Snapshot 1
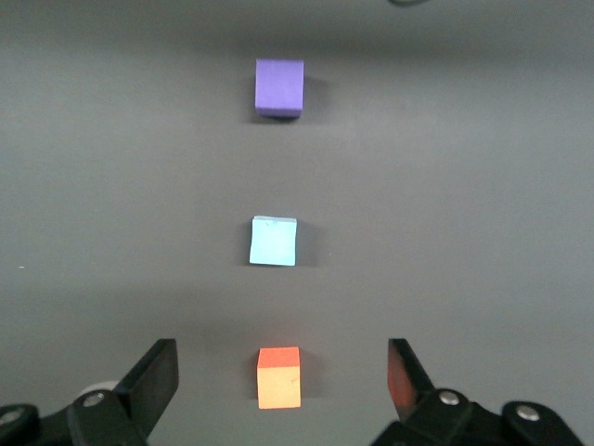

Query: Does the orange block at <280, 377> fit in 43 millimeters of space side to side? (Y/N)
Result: N
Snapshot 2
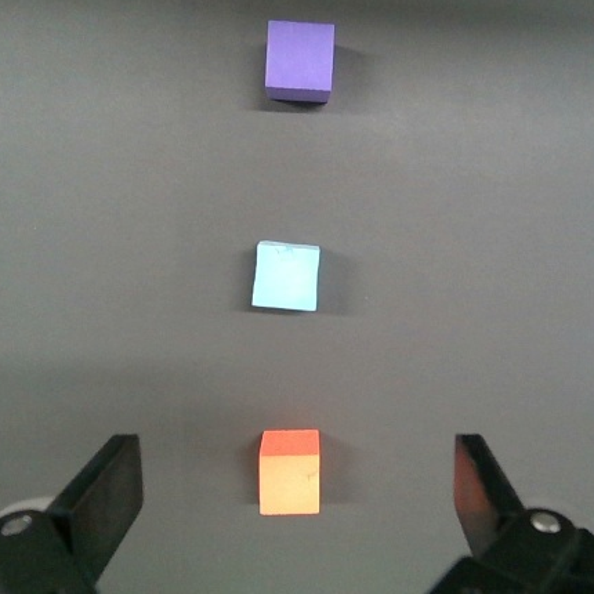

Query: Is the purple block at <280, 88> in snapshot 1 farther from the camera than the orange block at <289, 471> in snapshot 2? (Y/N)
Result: N
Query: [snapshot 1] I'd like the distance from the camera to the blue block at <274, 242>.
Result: ~507 millimeters
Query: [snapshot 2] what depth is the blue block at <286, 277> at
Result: ~533 millimeters
